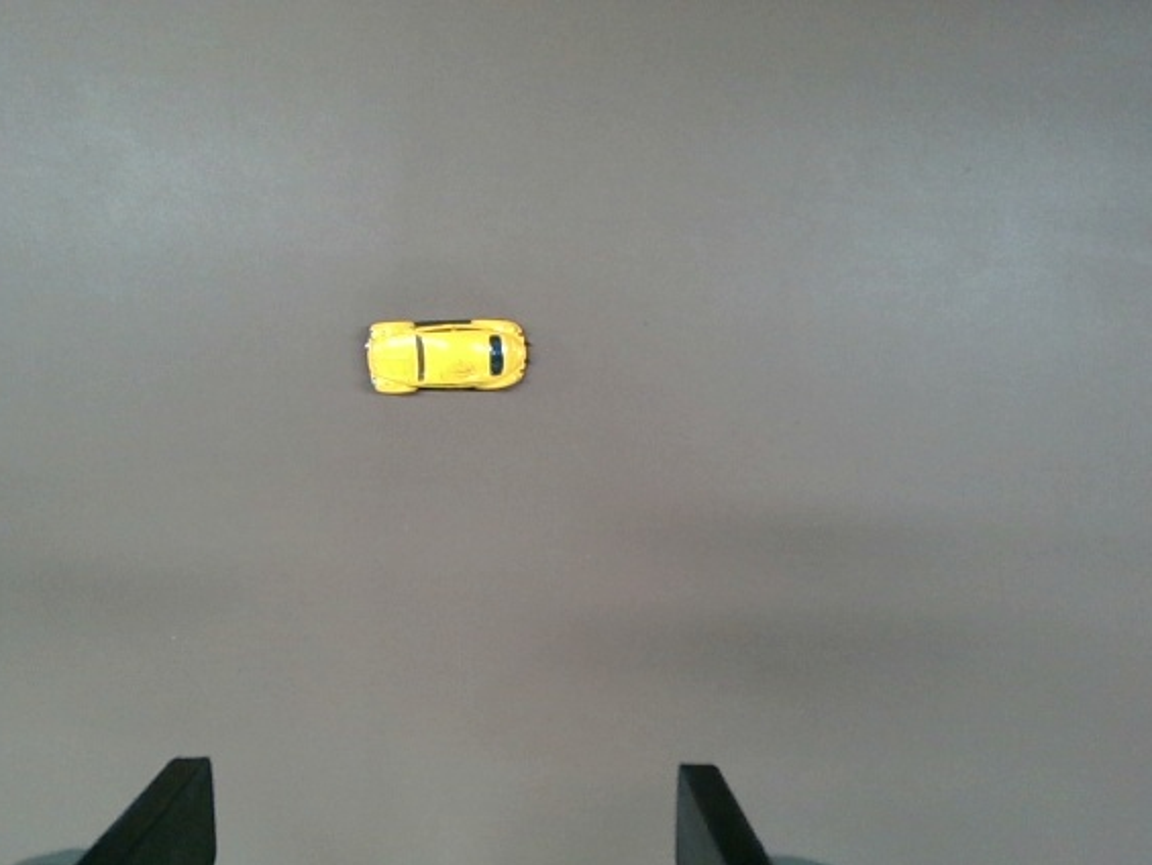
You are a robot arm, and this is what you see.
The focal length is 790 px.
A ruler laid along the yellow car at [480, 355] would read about 10.6 cm.
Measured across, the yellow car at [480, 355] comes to 4.4 cm.
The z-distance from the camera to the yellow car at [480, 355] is 51.4 cm.
